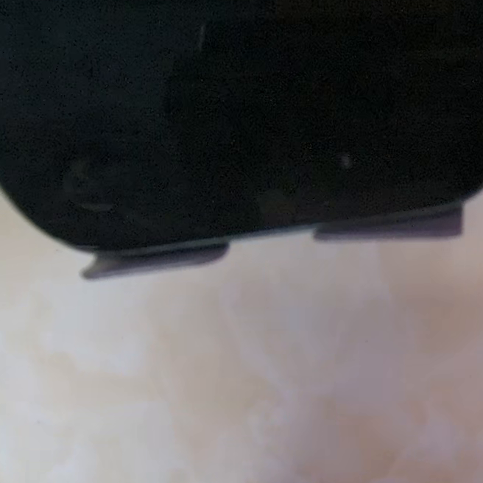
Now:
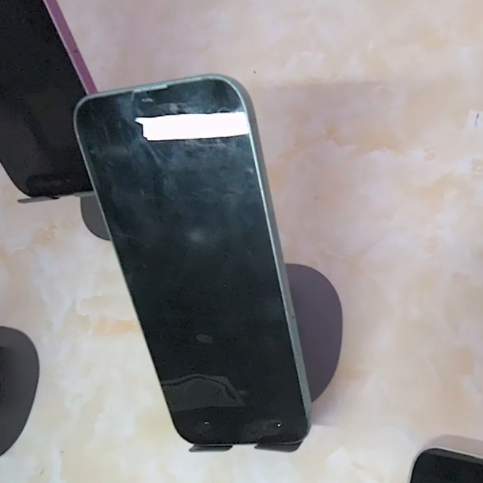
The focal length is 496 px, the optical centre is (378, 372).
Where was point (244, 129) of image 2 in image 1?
out of view
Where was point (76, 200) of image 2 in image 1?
out of view
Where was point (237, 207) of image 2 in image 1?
out of view
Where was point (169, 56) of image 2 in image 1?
out of view
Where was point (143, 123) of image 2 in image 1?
out of view
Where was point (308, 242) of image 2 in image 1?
out of view
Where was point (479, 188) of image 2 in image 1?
out of view
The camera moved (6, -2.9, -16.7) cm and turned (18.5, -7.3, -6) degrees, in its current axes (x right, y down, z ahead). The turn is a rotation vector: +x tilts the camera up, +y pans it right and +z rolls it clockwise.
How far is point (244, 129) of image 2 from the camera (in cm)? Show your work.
In image 1: out of view, so can't triangulate
Depth by eye ≈ 18.0 cm
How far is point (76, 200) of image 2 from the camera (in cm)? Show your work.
In image 1: out of view, so can't triangulate
Depth by eye ≈ 33.4 cm
